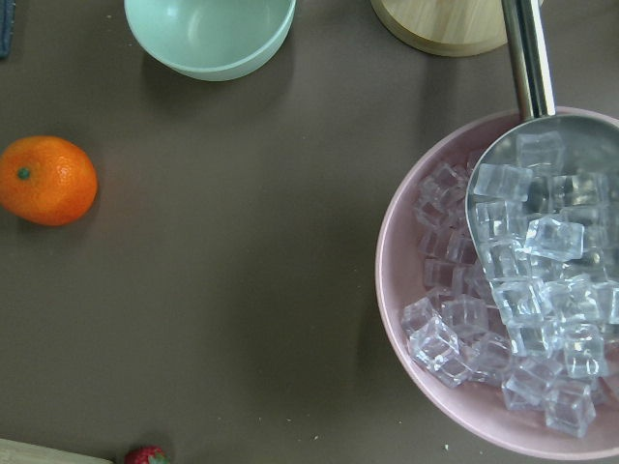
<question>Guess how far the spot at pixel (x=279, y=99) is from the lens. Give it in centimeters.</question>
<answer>38.4 centimeters</answer>
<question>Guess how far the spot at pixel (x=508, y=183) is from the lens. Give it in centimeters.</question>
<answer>26.9 centimeters</answer>
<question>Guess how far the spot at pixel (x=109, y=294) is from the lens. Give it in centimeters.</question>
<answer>37.6 centimeters</answer>
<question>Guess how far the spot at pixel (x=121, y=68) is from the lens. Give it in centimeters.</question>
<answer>40.0 centimeters</answer>
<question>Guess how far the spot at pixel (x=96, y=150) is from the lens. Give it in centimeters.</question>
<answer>39.3 centimeters</answer>
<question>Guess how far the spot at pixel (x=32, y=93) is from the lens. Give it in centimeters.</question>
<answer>40.5 centimeters</answer>
